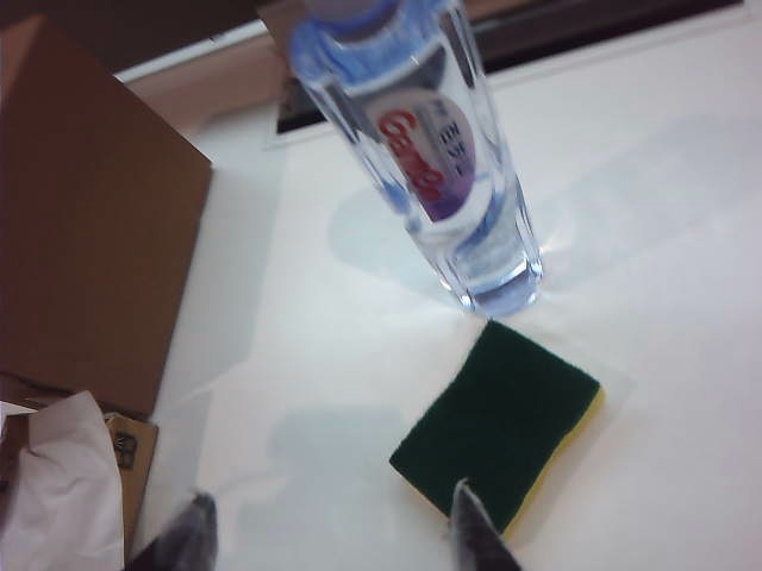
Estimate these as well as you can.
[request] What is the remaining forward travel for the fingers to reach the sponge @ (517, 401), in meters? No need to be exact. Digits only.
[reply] 0.15
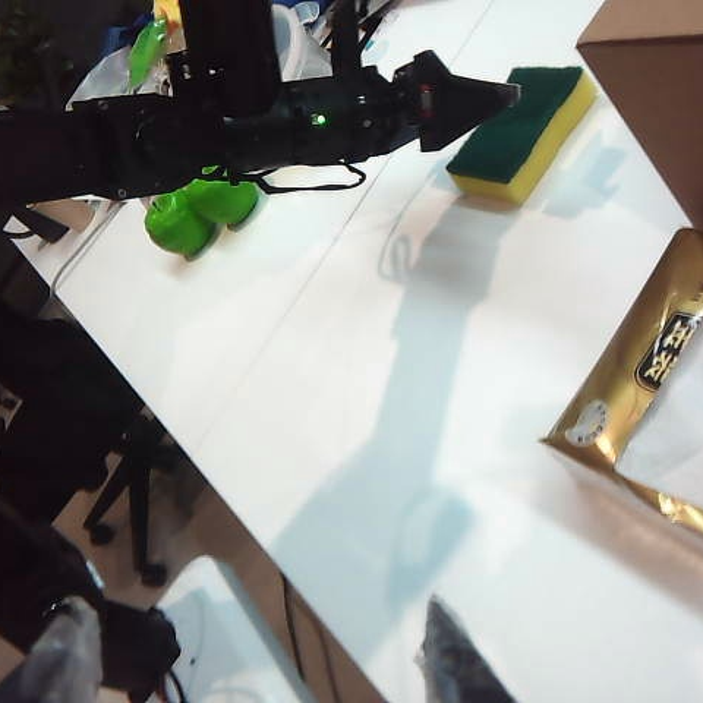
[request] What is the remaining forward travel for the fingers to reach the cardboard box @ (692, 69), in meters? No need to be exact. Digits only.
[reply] 0.21
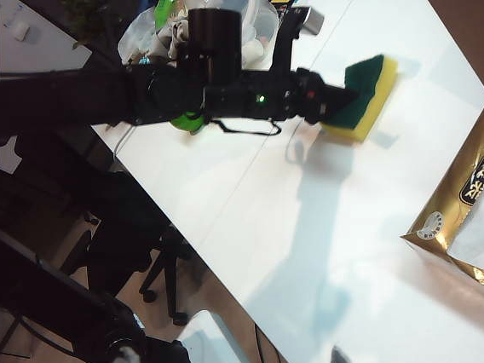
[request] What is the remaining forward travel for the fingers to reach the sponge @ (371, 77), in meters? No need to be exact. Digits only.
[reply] 0.43
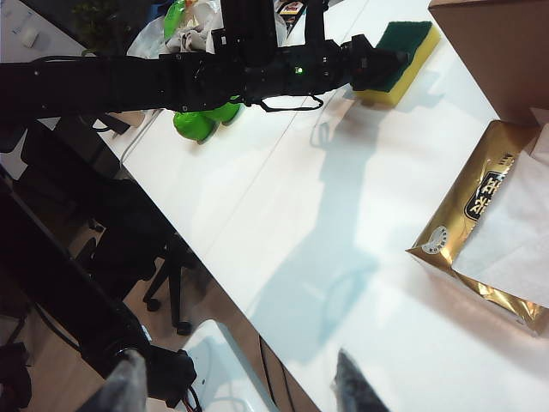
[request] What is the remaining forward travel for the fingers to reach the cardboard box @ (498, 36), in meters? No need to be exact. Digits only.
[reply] 0.21
